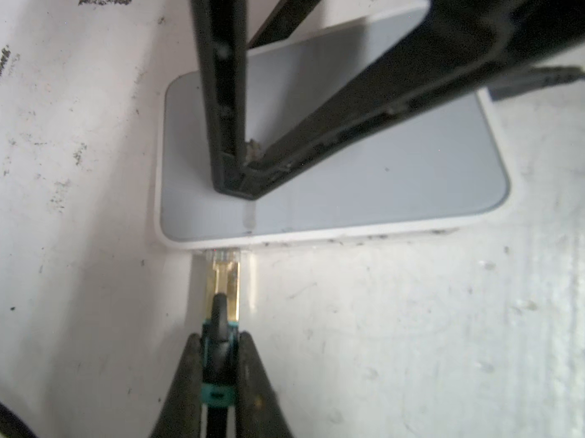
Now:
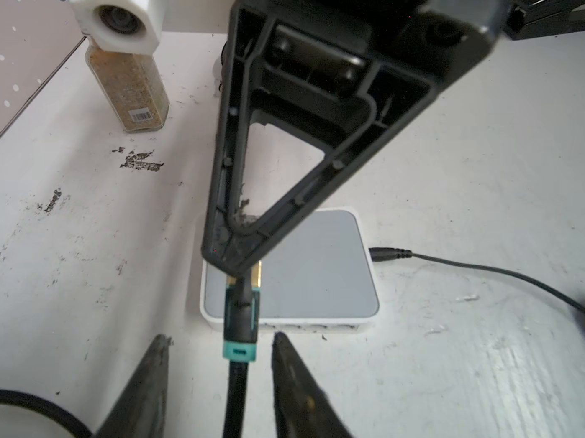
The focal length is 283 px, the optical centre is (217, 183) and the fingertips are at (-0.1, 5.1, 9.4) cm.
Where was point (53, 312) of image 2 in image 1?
[5, 212]
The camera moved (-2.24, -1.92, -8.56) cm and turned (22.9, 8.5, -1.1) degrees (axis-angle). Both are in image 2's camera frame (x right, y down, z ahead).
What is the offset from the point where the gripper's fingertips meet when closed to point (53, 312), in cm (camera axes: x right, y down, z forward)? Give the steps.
Match in image 1: (5, 212)
Lens distortion: small
Without the rotation = (5, 212) rotated by (-22.9, -8.5, 1.1) degrees = (-111, 347)
Disparity in x = -111 - 53 = -164 px
Pixels from centre = -111 - 217 = -328 px
Depth = (focal length * move right - pixels from centre * move ahead) / disparity = (283 * (-2.24) - (-328) * (-8.56)) / (-164) = (-633.92 - 2807.68) / (-164) = -3441.6 / (-164) = 21.0 cm
Right of the camera: about -12.2 cm
Down from the camera: about 9.0 cm
From the fingertips = (right, down, depth) - fingertips = (-12.2, 9.0, 21.0) - (-0.1, 5.1, 9.4) = (-12.1, 3.9, 11.6) cm
Between the fingers? no
